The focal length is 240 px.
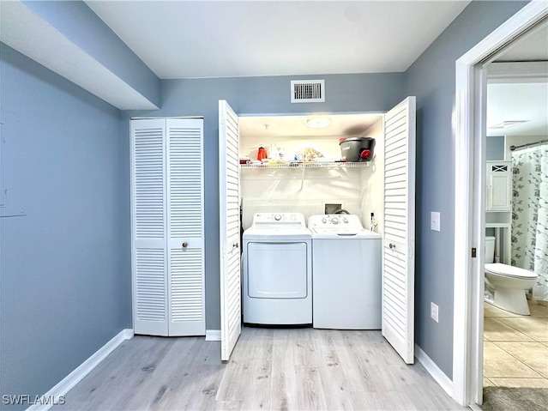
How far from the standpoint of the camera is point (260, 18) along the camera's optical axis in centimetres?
148

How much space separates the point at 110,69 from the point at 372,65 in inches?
80.3

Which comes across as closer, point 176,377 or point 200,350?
point 176,377

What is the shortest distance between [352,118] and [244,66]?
3.78ft

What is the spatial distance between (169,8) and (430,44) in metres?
1.83

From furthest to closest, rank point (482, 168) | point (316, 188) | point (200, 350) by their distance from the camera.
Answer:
point (316, 188) > point (200, 350) > point (482, 168)

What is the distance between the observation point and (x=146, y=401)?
4.94ft

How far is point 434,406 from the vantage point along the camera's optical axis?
4.79ft

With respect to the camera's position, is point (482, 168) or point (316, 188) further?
point (316, 188)

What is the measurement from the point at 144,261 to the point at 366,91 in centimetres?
262

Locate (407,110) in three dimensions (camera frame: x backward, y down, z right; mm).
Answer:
(-1766, -709, 997)

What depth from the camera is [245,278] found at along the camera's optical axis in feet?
7.73

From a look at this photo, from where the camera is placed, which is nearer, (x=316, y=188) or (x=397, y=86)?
(x=397, y=86)

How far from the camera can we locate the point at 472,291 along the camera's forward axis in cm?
144

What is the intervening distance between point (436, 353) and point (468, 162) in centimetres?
136

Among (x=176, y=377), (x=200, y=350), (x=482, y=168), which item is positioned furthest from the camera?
(x=200, y=350)

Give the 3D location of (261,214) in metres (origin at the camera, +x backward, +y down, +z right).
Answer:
(-2.79, 0.10, -0.15)

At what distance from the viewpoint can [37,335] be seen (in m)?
1.41

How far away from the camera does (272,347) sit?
6.79ft

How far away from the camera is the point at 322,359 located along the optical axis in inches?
74.5

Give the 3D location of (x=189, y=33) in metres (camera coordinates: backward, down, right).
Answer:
(-1.62, -1.18, -0.57)

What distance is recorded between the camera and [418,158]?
1.92 m

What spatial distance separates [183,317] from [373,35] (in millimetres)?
2777
